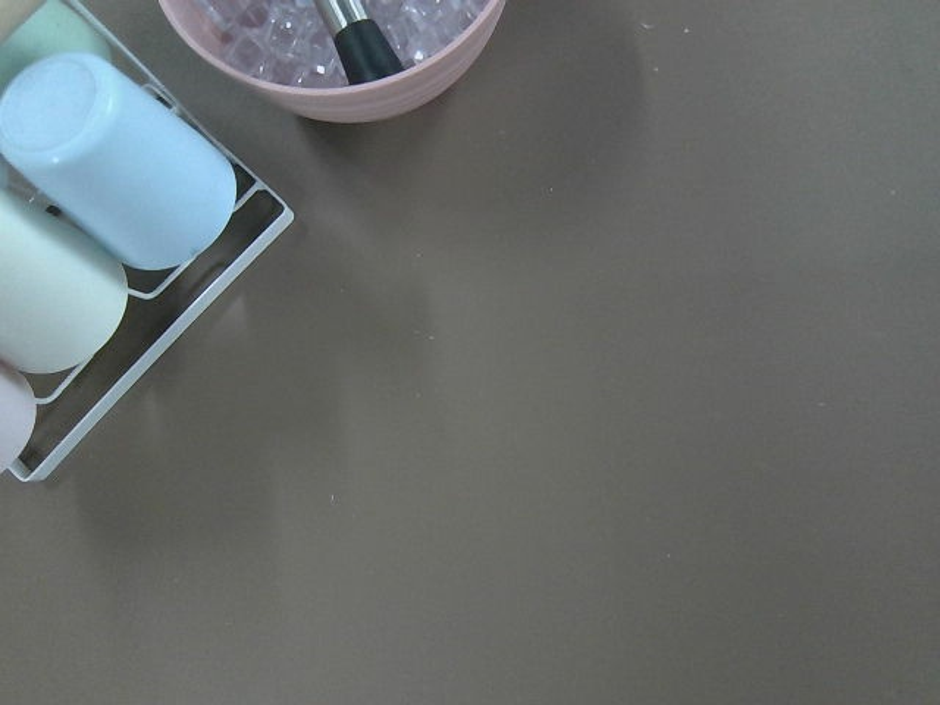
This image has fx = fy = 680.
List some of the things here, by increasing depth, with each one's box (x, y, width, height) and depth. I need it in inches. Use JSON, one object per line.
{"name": "light blue plastic cup", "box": [0, 53, 236, 217], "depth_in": 11.5}
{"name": "pale pink cup", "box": [0, 363, 37, 110], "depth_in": 13.1}
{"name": "black makeup brush", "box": [313, 0, 91, 84], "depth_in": 13.8}
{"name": "pink bowl", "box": [159, 0, 346, 122], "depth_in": 13.9}
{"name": "white wire rack", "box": [6, 0, 288, 482], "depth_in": 16.3}

